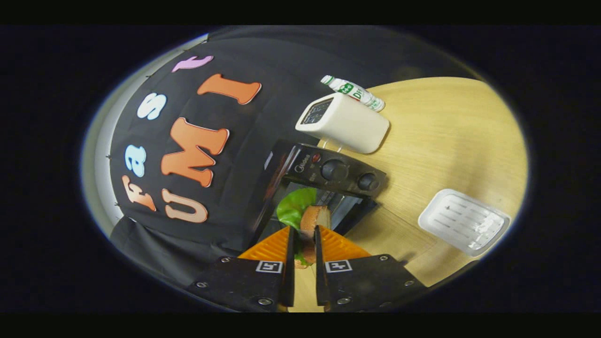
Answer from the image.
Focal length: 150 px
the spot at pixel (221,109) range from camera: 48 cm
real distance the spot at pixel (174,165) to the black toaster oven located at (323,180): 67 cm
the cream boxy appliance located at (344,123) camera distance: 27 cm
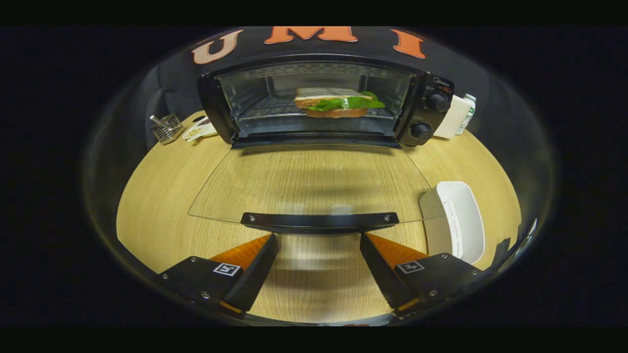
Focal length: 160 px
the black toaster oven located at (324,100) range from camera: 18 cm
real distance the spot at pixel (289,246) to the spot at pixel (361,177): 15 cm
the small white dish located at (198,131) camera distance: 33 cm
